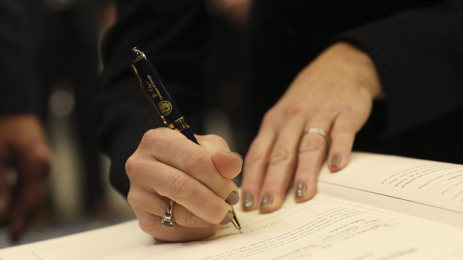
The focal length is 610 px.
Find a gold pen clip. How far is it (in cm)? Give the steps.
Pixel: (147, 94)
Edges: (130, 65), (165, 124)
Apparent size = √((165 - 130)² + (124 - 65)²) = 69 px
Physical size ≈ 4.1 cm
Distance from the camera = focal length · physical size / apparent size = 610 · 4.1 / 69 = 36.2 cm
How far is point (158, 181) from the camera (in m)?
0.344
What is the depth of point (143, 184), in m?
0.354
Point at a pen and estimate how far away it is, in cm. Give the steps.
Pixel: (162, 101)
Edges: (132, 48), (240, 232)
Apparent size = √((240 - 132)² + (232 - 48)²) = 213 px
Physical size ≈ 12.7 cm
Distance from the camera = focal length · physical size / apparent size = 610 · 12.7 / 213 = 36.4 cm
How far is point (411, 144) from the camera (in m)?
0.532
